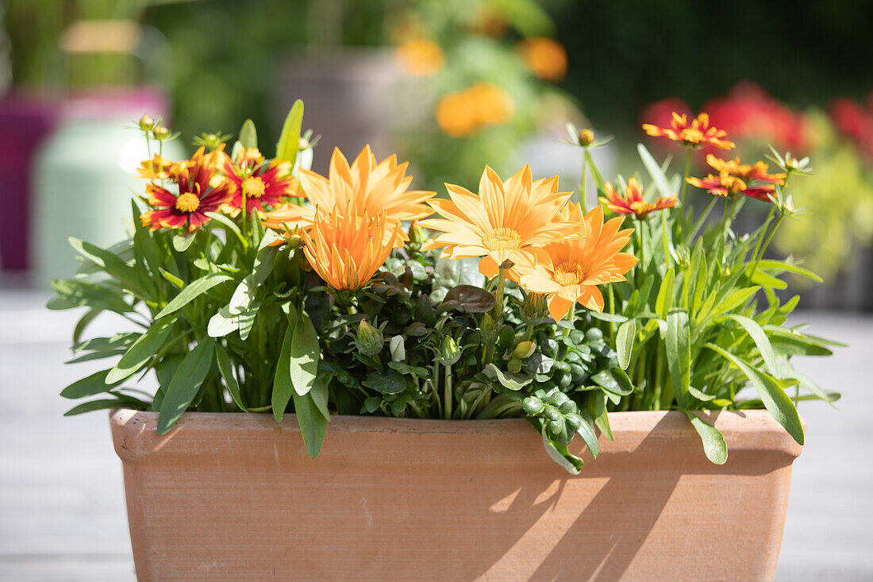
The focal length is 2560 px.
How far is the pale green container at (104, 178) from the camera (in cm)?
405.4
